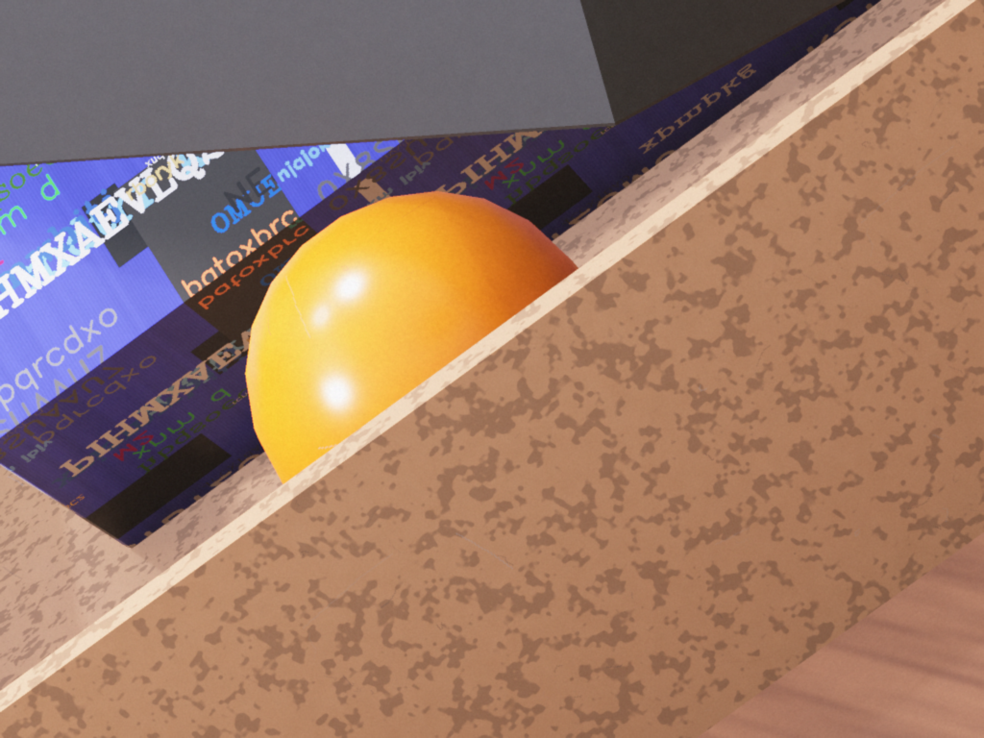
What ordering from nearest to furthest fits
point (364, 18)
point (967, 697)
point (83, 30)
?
point (967, 697)
point (364, 18)
point (83, 30)

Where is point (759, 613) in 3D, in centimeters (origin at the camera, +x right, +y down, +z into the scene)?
(4.3, 3.9, 73.0)

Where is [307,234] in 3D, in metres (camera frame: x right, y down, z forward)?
(-0.035, -0.025, 0.868)

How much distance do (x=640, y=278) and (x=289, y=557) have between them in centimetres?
7.0

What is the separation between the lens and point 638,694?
732 millimetres

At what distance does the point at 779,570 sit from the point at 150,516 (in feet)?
0.76

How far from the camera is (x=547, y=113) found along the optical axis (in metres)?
0.75

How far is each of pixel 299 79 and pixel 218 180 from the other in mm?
82

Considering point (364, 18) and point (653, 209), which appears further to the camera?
point (653, 209)

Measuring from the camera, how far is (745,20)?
30.18 inches

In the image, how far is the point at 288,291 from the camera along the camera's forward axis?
793 millimetres

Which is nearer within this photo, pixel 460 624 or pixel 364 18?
pixel 460 624

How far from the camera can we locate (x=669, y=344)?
711 mm

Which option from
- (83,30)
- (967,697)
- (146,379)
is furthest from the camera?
(146,379)

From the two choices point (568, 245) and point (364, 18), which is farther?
point (568, 245)

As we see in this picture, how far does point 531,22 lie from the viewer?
74.7 centimetres

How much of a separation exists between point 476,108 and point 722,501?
3.39 inches

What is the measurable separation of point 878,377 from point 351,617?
91 millimetres

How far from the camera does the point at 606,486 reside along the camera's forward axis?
2.355ft

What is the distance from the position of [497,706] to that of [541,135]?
0.19 m

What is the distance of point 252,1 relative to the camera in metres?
0.79

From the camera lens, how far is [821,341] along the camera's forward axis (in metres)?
0.71

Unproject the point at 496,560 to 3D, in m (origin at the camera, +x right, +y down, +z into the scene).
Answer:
(0.001, 0.030, 0.720)
